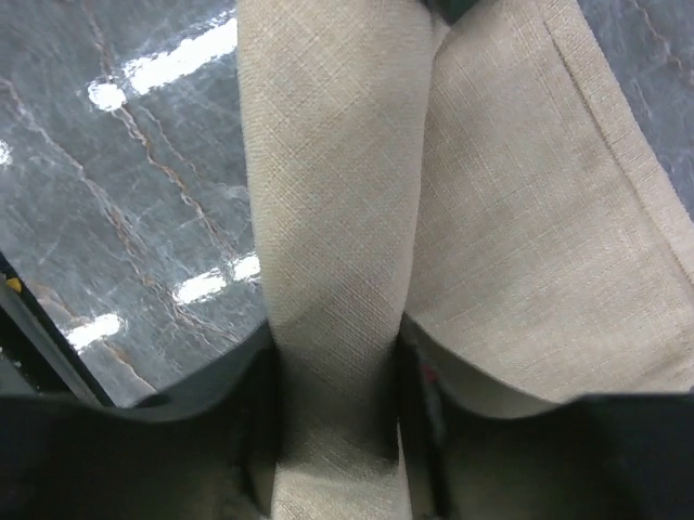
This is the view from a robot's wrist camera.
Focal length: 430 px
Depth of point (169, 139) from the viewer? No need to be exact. 13 cm
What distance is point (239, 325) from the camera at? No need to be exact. 16 cm
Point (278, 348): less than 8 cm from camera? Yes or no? No
